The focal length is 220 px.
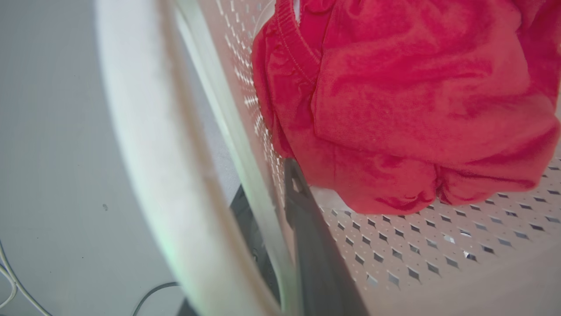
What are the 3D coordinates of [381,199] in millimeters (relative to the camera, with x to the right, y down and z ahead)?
(97, 46, 201)

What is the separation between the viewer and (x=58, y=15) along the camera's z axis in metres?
0.372

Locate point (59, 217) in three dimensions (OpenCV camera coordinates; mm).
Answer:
(-402, 123, 375)

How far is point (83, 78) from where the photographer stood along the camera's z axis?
384mm

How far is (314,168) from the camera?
20.1 centimetres

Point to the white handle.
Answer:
(144, 153)

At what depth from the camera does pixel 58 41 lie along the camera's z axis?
379 mm

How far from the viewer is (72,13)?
37.3cm

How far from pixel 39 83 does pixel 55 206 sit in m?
0.239

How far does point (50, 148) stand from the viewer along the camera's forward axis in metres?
0.388

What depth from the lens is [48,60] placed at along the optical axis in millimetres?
384

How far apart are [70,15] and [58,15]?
1.03 inches

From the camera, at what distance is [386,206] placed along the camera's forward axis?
200mm

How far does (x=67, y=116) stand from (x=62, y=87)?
54 millimetres
